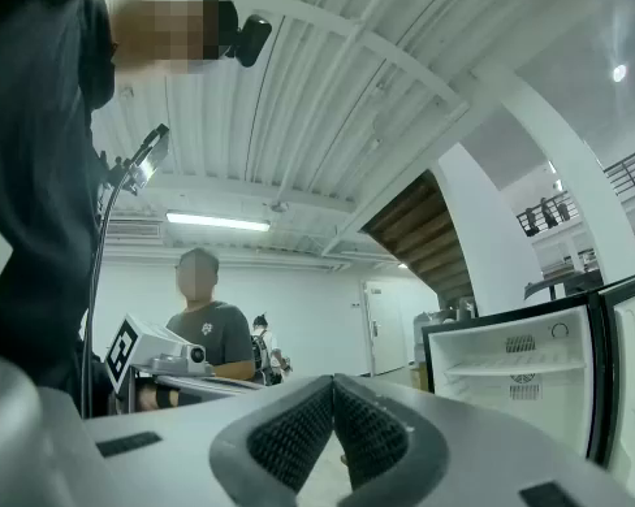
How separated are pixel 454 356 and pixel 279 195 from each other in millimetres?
2047

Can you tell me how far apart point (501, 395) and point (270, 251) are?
353.0 centimetres

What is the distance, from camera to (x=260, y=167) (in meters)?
2.046

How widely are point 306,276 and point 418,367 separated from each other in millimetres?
2607

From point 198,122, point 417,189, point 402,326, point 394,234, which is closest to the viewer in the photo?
point 198,122

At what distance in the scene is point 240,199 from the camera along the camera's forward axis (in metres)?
2.368

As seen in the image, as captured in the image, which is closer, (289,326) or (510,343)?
(510,343)

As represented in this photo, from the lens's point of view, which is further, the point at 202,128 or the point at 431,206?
the point at 431,206

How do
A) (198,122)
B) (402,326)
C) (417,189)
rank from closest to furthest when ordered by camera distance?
(198,122) → (417,189) → (402,326)

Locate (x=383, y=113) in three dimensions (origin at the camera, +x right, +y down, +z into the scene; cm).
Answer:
(56.1, -127.6, 155.2)

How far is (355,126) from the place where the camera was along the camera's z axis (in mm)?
1688

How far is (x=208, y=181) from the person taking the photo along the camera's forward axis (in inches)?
78.71

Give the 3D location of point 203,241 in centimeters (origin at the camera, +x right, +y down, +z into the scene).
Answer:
(-198.1, -25.1, 322.5)

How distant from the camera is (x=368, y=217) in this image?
103.64 inches

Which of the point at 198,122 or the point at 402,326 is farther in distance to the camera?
the point at 402,326

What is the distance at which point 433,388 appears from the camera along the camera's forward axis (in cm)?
41.6

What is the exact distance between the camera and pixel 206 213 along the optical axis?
210.9 cm

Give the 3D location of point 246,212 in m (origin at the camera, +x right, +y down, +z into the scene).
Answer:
(-0.977, -0.576, 2.667)

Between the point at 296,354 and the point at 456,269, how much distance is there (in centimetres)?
306.5

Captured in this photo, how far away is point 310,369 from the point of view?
3.129m

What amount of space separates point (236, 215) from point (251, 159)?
0.994 m

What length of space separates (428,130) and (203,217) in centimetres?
243.2

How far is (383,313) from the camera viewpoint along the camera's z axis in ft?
13.528
